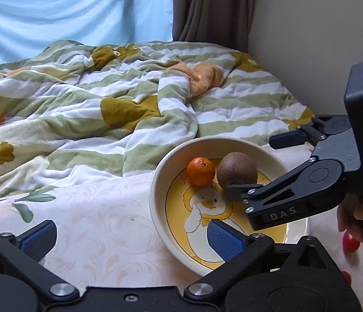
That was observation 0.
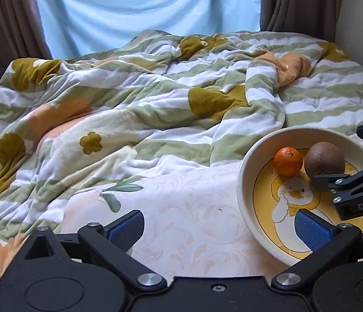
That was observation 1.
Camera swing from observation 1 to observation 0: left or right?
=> Right.
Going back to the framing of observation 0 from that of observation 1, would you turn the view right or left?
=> Right.
